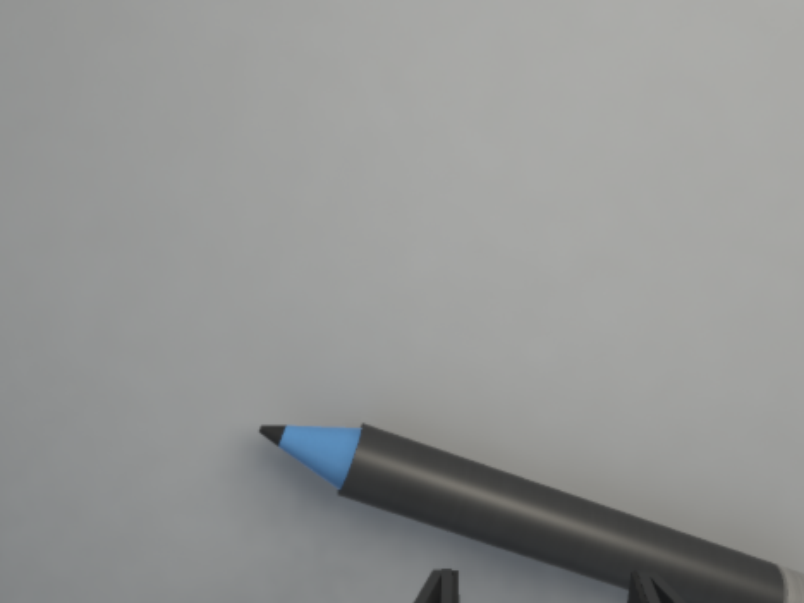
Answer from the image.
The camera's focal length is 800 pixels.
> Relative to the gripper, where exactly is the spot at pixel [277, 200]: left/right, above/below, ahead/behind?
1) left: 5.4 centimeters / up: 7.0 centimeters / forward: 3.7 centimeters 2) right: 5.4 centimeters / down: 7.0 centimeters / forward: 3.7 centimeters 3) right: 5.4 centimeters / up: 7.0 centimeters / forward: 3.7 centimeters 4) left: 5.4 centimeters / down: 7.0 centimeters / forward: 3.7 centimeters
1
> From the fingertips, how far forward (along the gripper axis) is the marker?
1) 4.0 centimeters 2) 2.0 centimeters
2
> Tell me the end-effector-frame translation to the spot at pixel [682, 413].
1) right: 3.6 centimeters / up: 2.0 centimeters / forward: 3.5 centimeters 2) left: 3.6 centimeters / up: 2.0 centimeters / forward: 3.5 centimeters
1
